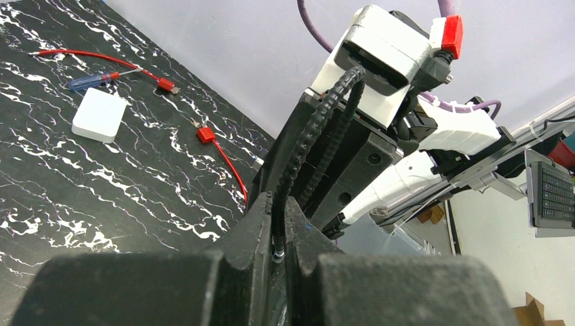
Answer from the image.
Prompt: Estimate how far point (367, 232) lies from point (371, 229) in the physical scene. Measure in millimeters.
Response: 25 millimetres.

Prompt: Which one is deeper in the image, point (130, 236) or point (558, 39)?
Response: Point (558, 39).

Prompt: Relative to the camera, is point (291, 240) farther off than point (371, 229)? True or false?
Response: False.

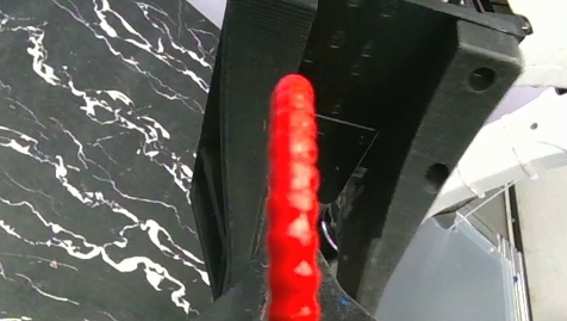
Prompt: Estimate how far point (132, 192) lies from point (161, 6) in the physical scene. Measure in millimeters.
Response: 275 millimetres.

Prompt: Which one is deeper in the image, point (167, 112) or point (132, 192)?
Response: Point (167, 112).

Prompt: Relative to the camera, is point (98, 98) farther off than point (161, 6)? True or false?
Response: False.

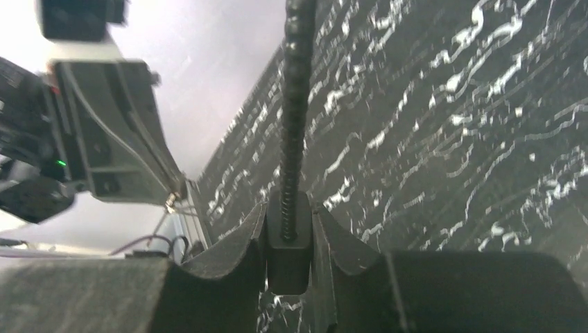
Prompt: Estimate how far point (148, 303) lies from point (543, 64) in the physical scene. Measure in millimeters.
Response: 364 millimetres.

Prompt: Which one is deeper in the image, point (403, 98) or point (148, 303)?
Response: Point (403, 98).

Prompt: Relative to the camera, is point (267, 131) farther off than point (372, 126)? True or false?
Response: True.

